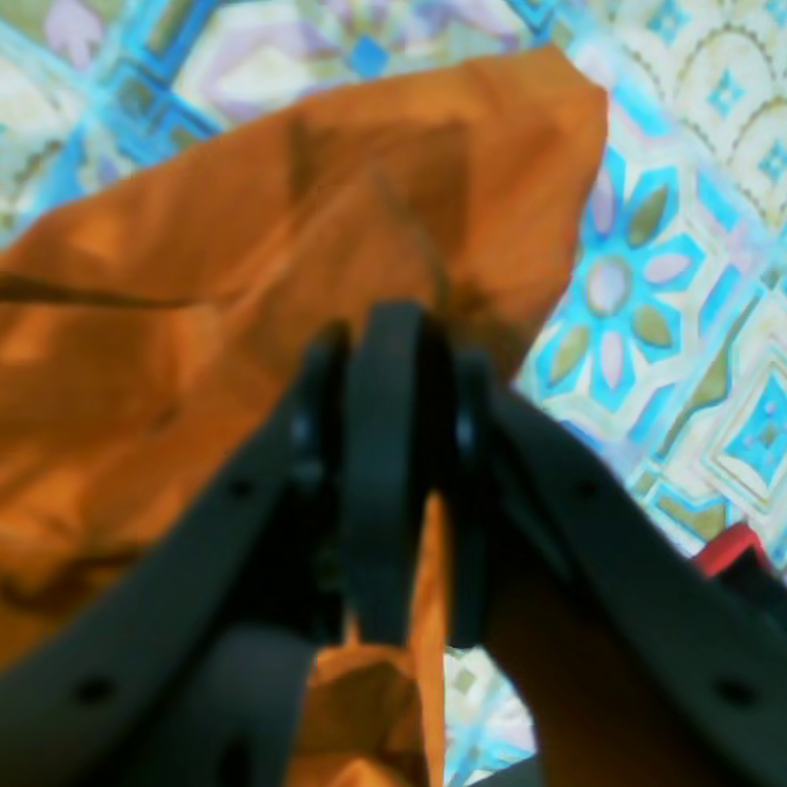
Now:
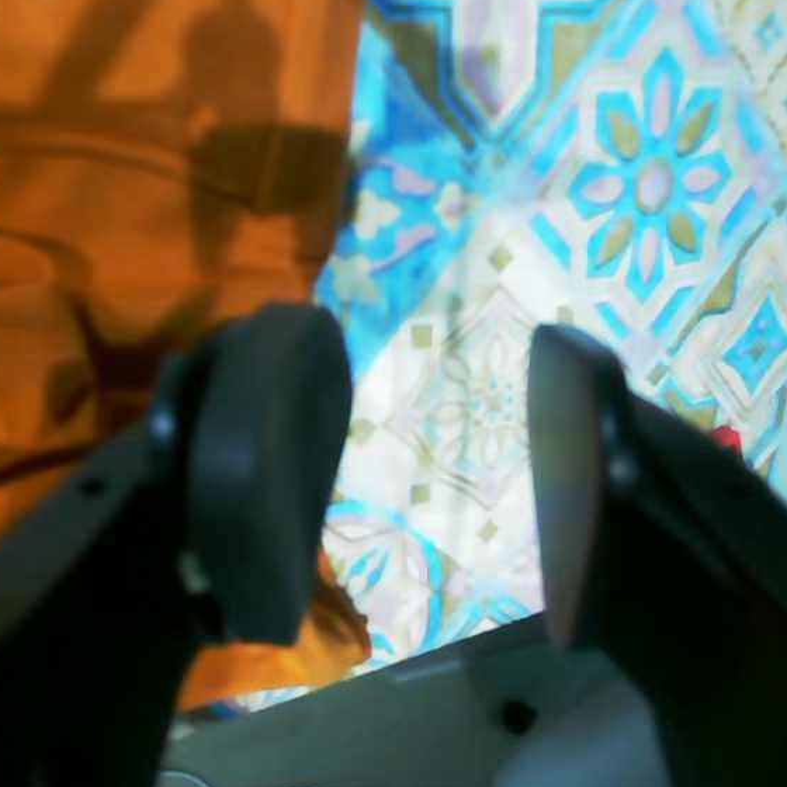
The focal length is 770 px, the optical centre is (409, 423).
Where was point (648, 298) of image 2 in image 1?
[621, 405]
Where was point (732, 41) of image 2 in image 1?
[680, 114]
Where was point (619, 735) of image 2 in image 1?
out of view
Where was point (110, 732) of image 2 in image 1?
on the gripper
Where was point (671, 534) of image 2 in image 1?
on the gripper
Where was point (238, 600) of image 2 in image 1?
on the gripper
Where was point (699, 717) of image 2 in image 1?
on the gripper
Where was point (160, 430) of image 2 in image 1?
on the gripper
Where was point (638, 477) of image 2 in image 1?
on the gripper
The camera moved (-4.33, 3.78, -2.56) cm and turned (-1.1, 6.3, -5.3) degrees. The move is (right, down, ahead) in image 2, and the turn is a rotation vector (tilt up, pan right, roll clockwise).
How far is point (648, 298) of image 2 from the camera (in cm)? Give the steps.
Same point in image 1: (621, 405)
Lens distortion: small
Without the rotation = (621, 405) rotated by (1.1, -6.3, 5.3) degrees = (534, 406)
Disparity in x = 534 − 648 = -114 px
Pixels from centre = 534 − 409 = 125 px
Depth = (focal length × move right − pixels from centre × move ahead) ÷ disparity = (770 × (-4.33) − 125 × (-2.56)) ÷ (-114) = (-3334.1 − (-320)) ÷ (-114) = -3014.1 ÷ (-114) = 26.4 cm
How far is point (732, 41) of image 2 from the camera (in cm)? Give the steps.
Same point in image 1: (680, 114)
Lens distortion: small
Without the rotation = (680, 114) rotated by (1.1, -6.3, 5.3) degrees = (617, 129)
Disparity in x = 617 − 732 = -115 px
Pixels from centre = 617 − 409 = 208 px
Depth = (focal length × move right − pixels from centre × move ahead) ÷ disparity = (770 × (-4.33) − 208 × (-2.56)) ÷ (-115) = (-3334.1 − (-532.48)) ÷ (-115) = -2801.62 ÷ (-115) = 24.4 cm
